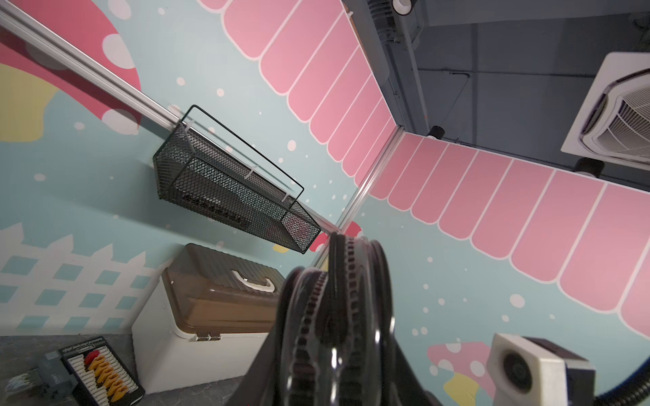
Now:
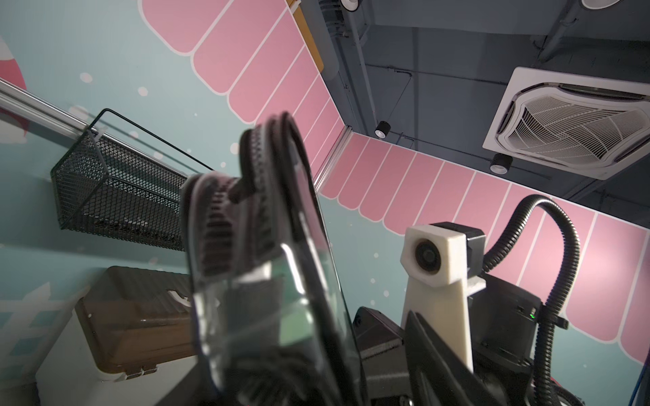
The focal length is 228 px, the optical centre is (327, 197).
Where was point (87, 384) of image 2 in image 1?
[169, 339]
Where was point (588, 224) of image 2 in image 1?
out of view
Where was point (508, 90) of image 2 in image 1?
[597, 81]
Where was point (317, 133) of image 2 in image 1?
[367, 132]
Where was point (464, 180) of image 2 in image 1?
[540, 179]
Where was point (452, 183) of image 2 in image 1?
[523, 182]
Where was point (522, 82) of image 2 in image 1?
[617, 70]
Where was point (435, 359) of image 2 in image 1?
on the gripper
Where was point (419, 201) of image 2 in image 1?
[482, 202]
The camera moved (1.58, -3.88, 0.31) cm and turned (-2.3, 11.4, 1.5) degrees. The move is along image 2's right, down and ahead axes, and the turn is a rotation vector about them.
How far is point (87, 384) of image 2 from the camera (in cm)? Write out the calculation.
In image 1: (169, 339)
Lens distortion: small, but non-square pixels can throw off triangulation
Depth by eye ≈ 35.4 cm
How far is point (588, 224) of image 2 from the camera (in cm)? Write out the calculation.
In image 1: out of view, so can't triangulate
Depth by eye ≈ 63.6 cm
